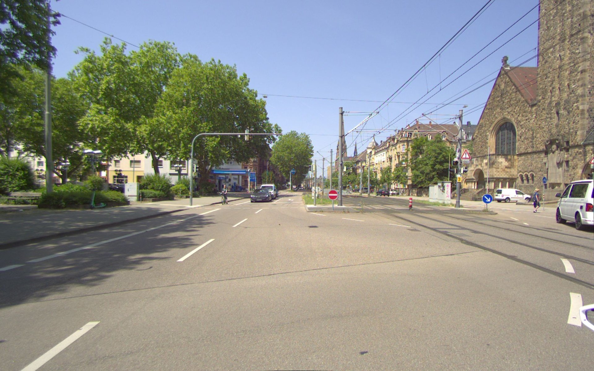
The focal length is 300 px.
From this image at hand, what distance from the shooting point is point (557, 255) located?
6.89 metres

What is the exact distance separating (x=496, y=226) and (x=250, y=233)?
30.8ft

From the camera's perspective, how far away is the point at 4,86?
1151 centimetres

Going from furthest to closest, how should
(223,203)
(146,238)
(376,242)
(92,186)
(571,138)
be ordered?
1. (571,138)
2. (223,203)
3. (92,186)
4. (146,238)
5. (376,242)

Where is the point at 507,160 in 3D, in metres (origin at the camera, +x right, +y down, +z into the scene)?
(31.37, -3.99, 45.94)

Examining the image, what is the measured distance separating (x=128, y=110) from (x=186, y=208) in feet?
113

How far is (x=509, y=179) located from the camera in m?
46.1

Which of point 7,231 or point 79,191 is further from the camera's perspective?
point 79,191

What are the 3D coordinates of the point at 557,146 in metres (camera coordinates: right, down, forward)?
(32.31, -4.99, 38.11)

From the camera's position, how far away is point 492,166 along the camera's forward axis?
150ft

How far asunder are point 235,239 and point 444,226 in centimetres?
798

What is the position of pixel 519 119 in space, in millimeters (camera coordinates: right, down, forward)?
(32424, -9628, 44905)

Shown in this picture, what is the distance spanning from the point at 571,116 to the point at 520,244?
3985cm

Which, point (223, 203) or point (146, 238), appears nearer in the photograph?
point (146, 238)

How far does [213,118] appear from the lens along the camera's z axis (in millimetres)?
40831

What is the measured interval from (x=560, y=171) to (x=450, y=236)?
131ft

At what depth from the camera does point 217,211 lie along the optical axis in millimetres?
18215

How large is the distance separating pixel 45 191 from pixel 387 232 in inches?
781

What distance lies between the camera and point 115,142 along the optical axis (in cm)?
4251

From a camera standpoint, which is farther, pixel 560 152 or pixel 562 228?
pixel 560 152

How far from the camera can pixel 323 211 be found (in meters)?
17.3

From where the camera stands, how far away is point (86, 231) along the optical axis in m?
10.6

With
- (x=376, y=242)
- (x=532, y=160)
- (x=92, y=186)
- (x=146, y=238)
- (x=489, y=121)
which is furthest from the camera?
(x=489, y=121)
